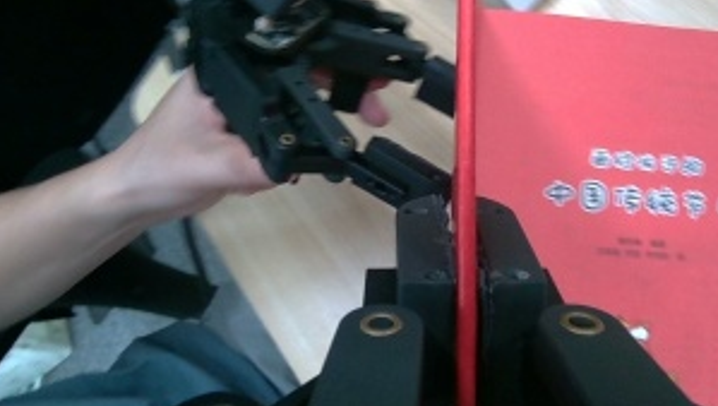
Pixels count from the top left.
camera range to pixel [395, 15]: 26.0 centimetres
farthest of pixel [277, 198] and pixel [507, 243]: pixel [277, 198]
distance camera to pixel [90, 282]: 56.6 centimetres
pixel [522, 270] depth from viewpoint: 7.8 centimetres
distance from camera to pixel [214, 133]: 25.8 centimetres
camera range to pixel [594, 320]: 7.0 centimetres
